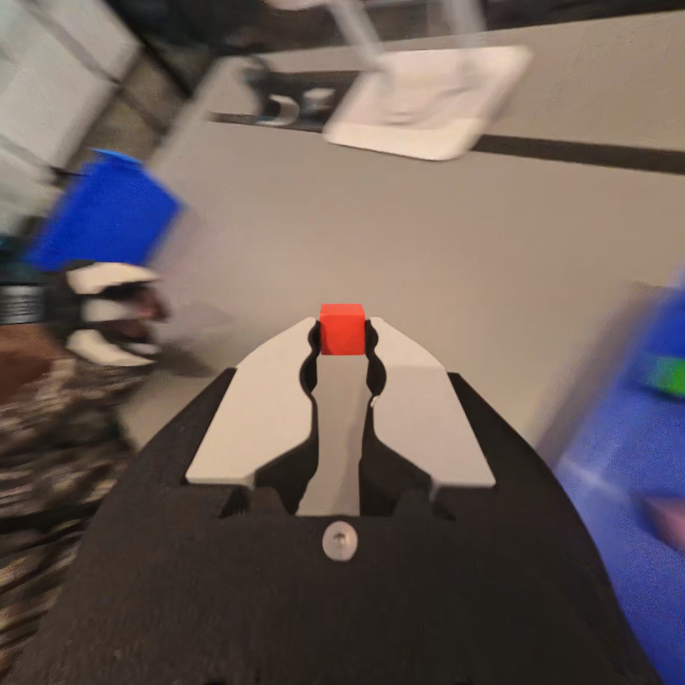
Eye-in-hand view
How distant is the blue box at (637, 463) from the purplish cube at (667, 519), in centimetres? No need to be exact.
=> 4 centimetres
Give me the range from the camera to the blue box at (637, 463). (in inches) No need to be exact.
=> 8 inches
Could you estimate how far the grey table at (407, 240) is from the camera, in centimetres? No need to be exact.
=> 35 centimetres
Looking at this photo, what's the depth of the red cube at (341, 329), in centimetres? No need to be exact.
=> 13 centimetres
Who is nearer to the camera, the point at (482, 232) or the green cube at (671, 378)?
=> The green cube at (671, 378)
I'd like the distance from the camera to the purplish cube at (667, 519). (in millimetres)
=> 184 millimetres
